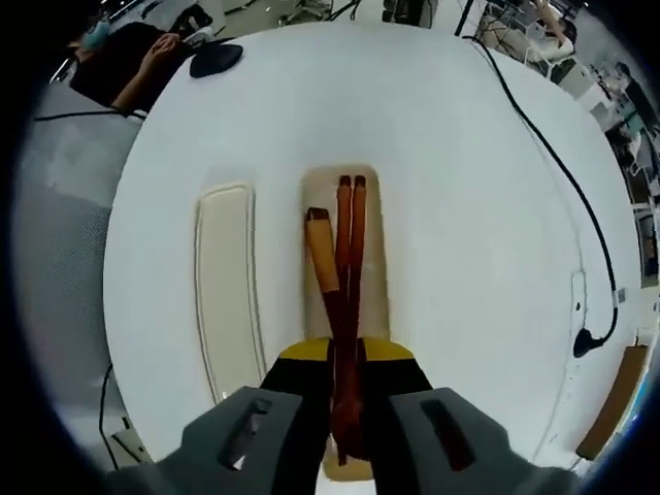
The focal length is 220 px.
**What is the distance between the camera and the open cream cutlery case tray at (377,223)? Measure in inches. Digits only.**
6.1

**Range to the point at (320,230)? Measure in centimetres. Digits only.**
14.8

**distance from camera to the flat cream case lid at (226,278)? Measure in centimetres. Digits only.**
14.8

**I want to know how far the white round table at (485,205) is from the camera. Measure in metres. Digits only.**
0.156

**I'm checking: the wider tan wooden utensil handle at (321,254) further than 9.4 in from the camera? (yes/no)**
No

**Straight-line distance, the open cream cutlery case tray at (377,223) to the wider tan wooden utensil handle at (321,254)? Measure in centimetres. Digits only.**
4.6

